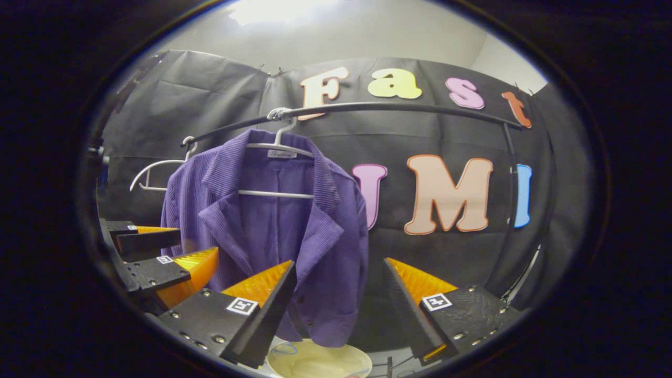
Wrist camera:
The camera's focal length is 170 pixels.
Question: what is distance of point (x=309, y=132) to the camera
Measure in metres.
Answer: 0.693 m

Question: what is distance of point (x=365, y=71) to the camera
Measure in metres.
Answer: 0.639 m

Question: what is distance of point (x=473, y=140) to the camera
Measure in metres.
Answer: 0.468 m

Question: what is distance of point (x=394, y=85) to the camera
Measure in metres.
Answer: 0.585 m

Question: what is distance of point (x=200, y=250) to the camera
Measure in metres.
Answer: 0.193 m

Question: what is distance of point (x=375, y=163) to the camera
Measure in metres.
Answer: 0.592 m

